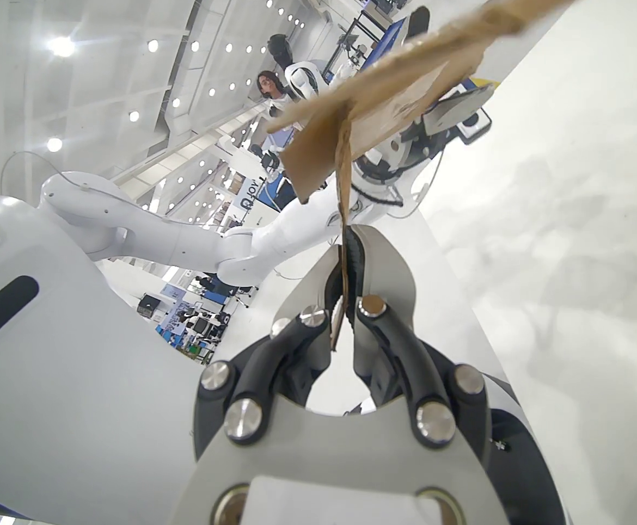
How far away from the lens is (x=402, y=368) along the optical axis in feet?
0.227

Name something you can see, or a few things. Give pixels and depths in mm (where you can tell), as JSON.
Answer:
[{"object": "brown carton", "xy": [384, 105]}, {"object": "white table", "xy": [551, 240], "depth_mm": 289}]

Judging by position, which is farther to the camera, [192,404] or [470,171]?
[470,171]

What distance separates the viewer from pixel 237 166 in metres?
6.301

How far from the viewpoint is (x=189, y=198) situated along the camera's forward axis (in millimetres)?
6466

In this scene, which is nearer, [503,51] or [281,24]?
[503,51]

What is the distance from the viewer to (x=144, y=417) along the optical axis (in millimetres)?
293

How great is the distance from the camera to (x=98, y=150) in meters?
4.686

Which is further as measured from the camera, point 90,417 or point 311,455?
point 90,417

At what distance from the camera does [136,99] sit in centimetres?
473.4

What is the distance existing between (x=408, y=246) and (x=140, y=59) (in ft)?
18.795

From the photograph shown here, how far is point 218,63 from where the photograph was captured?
5.794m

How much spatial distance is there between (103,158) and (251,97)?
3851mm

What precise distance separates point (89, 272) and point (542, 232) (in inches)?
21.60

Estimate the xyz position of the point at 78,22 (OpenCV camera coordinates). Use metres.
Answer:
(-3.233, -3.169, 3.030)

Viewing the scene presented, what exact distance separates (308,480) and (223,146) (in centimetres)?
737.6

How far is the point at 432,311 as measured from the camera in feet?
4.050

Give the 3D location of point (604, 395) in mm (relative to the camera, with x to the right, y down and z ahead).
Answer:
(242, 115, 196)
